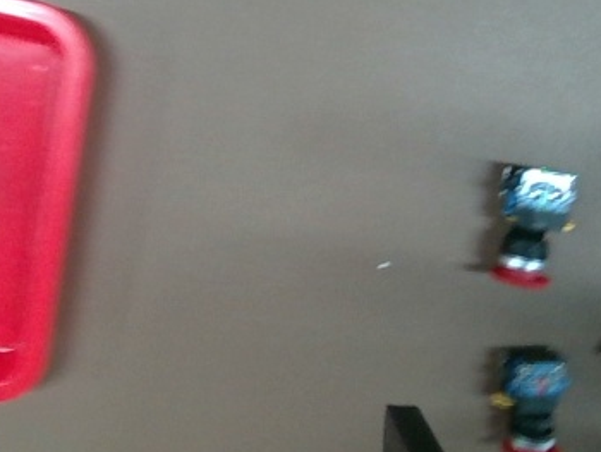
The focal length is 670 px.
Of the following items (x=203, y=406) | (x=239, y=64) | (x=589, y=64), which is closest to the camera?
(x=239, y=64)

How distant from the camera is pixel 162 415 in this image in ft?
1.584

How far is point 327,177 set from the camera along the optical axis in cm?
45.2

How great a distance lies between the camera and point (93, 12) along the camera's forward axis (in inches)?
15.96

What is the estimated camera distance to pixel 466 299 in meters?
0.487

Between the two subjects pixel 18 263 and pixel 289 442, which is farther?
pixel 289 442

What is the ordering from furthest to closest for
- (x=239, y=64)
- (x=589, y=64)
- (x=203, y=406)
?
(x=203, y=406) > (x=589, y=64) > (x=239, y=64)

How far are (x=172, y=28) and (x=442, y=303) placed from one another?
0.265 metres

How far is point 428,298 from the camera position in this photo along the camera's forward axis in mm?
483

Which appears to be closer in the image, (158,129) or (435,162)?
(158,129)

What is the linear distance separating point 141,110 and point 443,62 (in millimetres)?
200

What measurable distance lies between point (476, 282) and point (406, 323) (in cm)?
5.7

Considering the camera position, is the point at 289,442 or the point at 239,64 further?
the point at 289,442

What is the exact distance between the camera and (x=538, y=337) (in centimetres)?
50.1

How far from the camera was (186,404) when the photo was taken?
0.483 meters

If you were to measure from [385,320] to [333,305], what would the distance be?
3.9 centimetres

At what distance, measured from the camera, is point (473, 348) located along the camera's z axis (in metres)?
0.498

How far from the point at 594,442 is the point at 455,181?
233 mm

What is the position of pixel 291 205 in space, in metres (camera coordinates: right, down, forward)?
(-0.007, -0.014, 0.454)

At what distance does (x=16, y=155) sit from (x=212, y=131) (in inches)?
5.14

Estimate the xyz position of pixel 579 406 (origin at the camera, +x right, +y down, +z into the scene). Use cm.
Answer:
(20.4, 13.2, 52.0)

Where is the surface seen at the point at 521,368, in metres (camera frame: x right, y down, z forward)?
(0.149, 0.097, 0.477)

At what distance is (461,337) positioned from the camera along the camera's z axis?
1.622 feet
